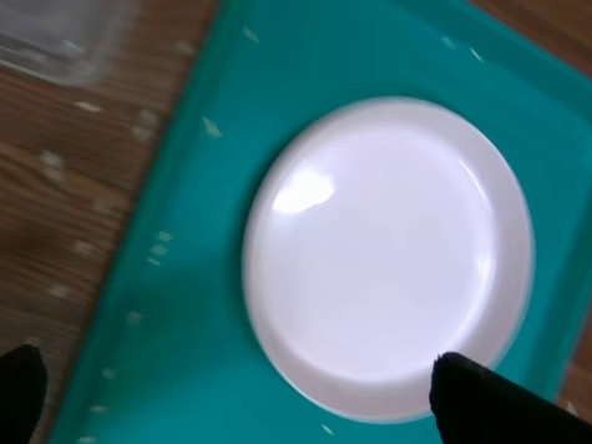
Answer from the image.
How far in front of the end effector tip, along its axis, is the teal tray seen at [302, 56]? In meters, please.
0.185 m
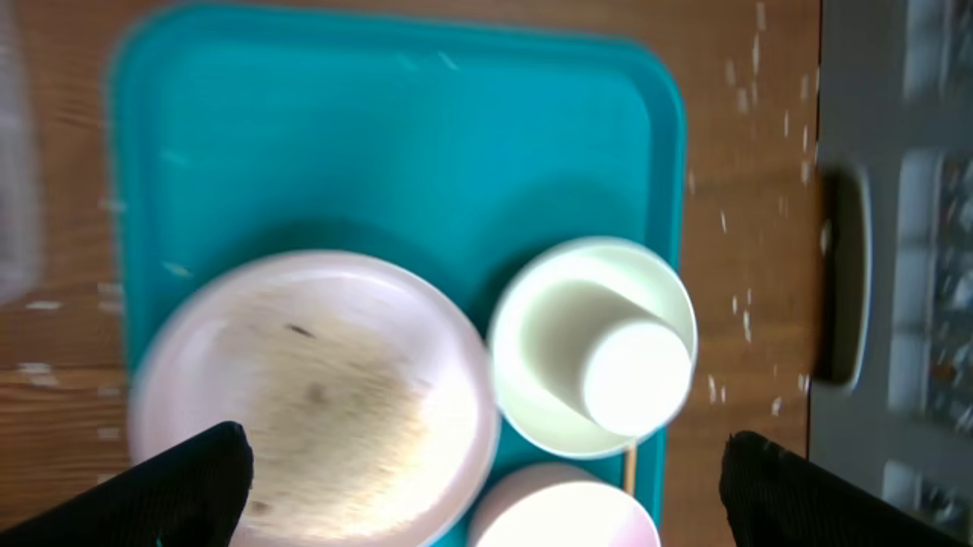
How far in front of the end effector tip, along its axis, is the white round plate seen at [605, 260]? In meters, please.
0.169 m
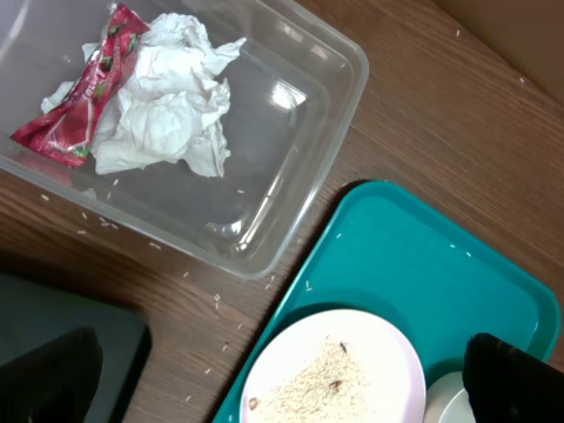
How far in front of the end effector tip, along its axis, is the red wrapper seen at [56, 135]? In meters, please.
0.218 m
